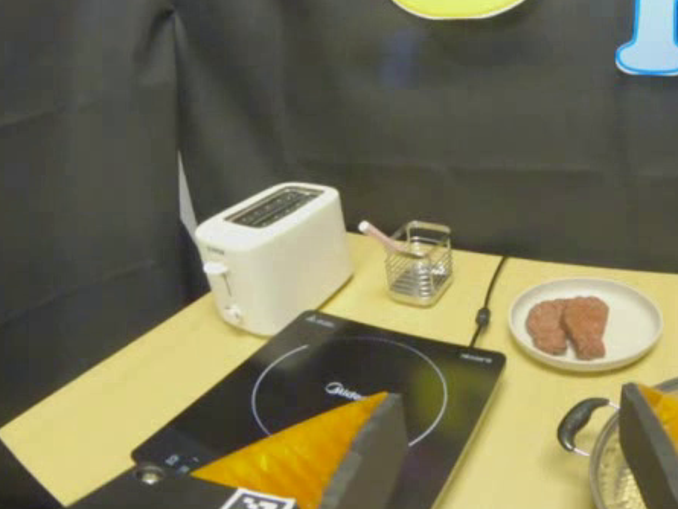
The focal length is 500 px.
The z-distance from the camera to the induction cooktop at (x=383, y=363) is fifty-six centimetres.
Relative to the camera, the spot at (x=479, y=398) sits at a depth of forty-eight centimetres.
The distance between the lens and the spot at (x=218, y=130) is one hundred eight centimetres.
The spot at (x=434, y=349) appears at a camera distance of fifty-seven centimetres.
